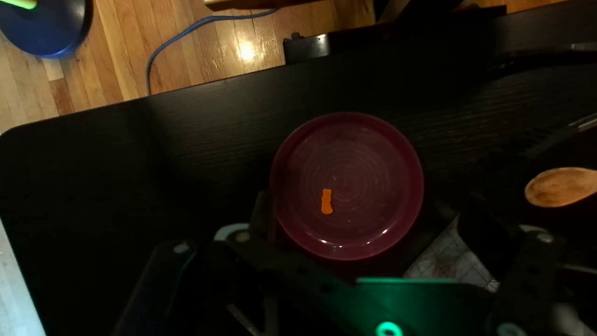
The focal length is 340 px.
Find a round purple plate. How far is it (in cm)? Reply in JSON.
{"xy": [392, 153], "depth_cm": 41.7}
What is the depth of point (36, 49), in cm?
122.8
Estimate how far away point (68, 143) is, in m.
0.462
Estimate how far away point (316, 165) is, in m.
0.429
